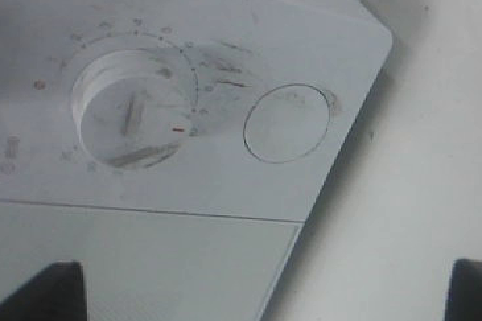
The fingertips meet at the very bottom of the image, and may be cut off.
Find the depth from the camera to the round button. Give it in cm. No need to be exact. 25
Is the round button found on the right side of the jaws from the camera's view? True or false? true
